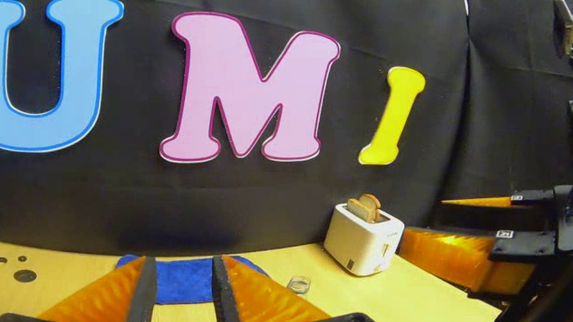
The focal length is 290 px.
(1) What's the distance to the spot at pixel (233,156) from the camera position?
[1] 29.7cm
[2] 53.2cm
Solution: 2
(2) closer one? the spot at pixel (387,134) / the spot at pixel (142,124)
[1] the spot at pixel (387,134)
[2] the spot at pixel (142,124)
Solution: 2
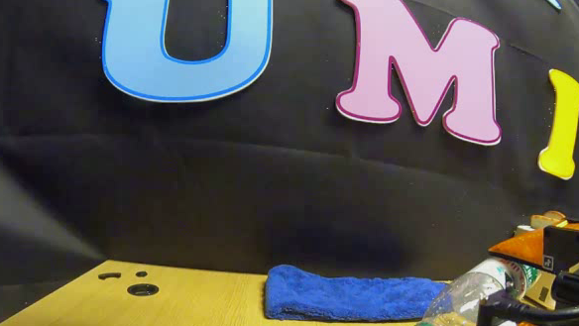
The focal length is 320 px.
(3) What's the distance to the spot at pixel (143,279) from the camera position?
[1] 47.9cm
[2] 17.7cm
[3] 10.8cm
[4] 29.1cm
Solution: 1
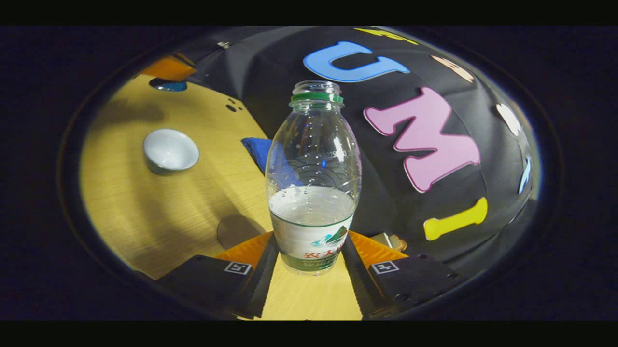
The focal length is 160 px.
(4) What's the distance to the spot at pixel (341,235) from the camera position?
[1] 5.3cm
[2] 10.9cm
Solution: 2
